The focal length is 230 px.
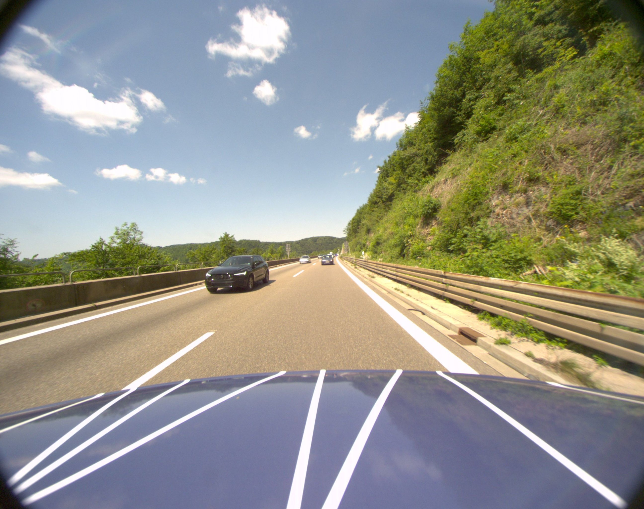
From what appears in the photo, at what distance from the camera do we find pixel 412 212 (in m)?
16.1

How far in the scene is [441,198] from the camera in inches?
564

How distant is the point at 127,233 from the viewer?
79.9ft

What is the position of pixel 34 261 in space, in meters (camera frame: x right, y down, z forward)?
(-18.01, 0.29, 14.10)

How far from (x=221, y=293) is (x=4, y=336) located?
5.75 meters

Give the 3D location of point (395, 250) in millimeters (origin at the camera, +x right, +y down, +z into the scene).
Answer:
(5004, -475, 15741)

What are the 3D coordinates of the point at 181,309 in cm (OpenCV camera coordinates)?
(-467, 173, 745)

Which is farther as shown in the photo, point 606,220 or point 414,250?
point 414,250

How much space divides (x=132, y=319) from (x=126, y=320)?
0.13 m

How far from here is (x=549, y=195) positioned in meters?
6.50

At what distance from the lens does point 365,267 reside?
18.5 m

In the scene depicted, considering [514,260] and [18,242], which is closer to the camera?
[514,260]

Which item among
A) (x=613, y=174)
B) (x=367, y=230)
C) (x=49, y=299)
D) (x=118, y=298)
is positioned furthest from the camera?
(x=367, y=230)

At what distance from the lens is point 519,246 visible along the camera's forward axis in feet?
22.7

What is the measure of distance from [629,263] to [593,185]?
272 cm

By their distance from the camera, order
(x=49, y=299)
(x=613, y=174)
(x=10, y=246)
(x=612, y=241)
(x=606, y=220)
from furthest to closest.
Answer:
(x=10, y=246)
(x=49, y=299)
(x=613, y=174)
(x=606, y=220)
(x=612, y=241)

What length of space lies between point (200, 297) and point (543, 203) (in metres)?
12.6

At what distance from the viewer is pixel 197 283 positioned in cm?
1327

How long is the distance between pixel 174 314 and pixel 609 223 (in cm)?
1119

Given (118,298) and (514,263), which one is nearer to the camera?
(514,263)

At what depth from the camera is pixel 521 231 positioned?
6.84 m

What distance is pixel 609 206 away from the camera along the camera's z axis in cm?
524

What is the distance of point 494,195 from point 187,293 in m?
13.8
